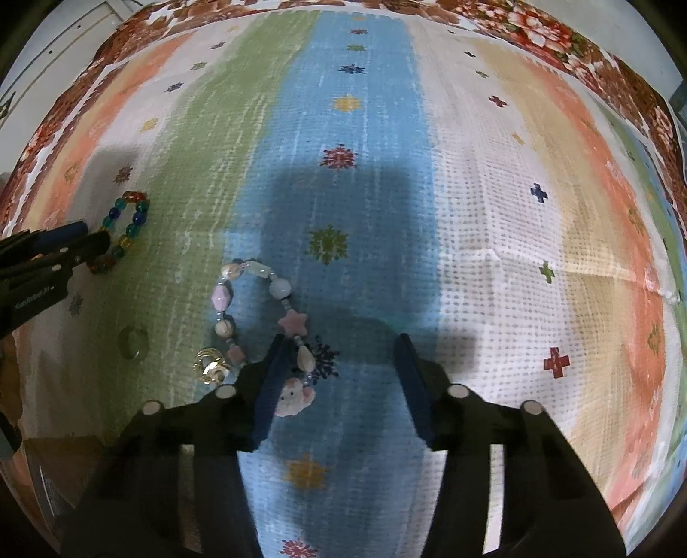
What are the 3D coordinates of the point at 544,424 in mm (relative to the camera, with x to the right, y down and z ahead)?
(60, 44, 52)

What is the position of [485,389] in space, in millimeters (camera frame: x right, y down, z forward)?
(72, 57, 111)

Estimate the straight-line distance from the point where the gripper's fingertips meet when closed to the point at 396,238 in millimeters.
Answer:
63

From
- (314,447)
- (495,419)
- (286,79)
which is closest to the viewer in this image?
(495,419)

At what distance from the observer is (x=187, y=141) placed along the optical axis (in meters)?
0.160

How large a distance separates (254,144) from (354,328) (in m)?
0.136

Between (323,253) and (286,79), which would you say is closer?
(323,253)

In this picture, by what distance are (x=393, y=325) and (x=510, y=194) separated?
12.0 cm

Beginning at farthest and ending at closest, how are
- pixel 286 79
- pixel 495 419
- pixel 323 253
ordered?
pixel 286 79 → pixel 323 253 → pixel 495 419

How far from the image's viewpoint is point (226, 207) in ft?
0.462

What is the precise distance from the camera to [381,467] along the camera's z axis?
10.1 centimetres

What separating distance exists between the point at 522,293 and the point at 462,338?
4.9 cm

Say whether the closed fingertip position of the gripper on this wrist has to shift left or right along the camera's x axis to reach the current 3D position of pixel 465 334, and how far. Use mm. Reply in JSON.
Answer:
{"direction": "right", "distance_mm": 59}

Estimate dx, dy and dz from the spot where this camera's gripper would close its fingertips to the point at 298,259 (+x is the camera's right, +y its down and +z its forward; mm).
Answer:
(-24, -46, 2)

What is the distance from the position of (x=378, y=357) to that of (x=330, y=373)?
23 millimetres

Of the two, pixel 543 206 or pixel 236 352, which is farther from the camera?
pixel 543 206

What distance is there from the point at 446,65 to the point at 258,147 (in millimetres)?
216

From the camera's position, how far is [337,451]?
104 millimetres

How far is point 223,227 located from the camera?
0.137 meters

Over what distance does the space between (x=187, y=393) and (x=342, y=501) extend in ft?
0.314

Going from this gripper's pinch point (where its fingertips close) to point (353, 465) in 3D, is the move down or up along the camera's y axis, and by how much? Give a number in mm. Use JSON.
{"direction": "down", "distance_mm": 52}

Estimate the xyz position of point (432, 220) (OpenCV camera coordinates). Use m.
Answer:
(0.049, -0.032, 0.137)

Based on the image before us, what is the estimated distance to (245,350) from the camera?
11.8 centimetres

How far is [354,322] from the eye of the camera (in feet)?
0.400

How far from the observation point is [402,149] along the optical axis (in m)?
0.152

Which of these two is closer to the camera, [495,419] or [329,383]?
[495,419]

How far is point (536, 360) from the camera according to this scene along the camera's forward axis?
115 mm
